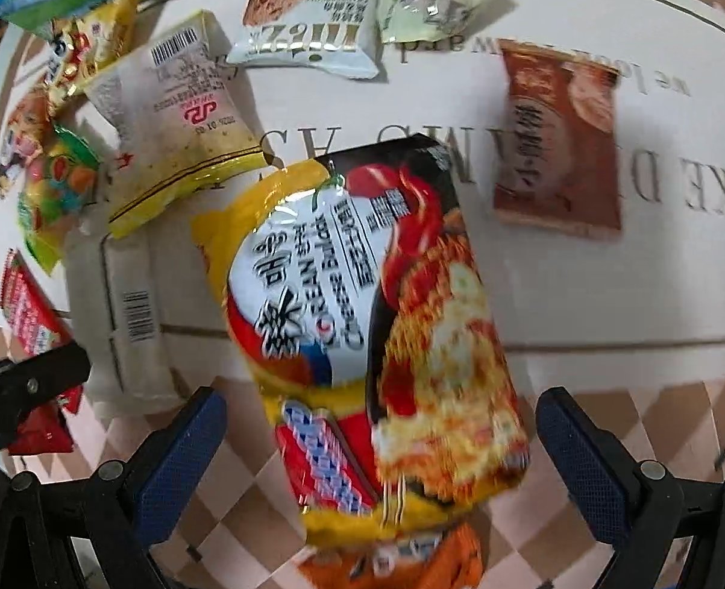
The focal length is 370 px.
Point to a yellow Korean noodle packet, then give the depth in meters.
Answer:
[377, 321], 0.127 meters

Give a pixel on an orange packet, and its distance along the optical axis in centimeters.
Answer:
[396, 574], 14.2 centimeters

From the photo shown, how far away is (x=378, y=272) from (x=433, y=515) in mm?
101

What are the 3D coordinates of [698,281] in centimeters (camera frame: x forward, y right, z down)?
(11.6, 15.0, -0.4)

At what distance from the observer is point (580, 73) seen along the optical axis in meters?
0.12

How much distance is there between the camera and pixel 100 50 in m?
0.15

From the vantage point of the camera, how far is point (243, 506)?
162 mm

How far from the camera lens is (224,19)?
14.7 centimetres

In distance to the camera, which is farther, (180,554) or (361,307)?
(180,554)

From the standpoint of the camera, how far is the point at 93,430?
0.598 feet

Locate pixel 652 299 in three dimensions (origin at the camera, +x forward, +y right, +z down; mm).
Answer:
(120, 120, 3)

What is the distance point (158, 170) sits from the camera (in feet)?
0.48

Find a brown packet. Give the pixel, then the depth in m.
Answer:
(558, 140), 0.123 m

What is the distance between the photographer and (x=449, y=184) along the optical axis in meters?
0.13

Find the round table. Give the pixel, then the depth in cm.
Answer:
[655, 296], 12.0 cm

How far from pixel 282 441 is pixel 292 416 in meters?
0.01

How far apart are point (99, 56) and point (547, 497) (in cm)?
33.9

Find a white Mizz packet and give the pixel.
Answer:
[311,19]

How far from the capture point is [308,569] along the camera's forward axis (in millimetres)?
149

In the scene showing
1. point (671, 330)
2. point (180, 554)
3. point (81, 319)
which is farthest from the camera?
point (180, 554)

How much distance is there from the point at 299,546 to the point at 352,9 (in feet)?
0.83

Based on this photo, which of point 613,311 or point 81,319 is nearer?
point 613,311
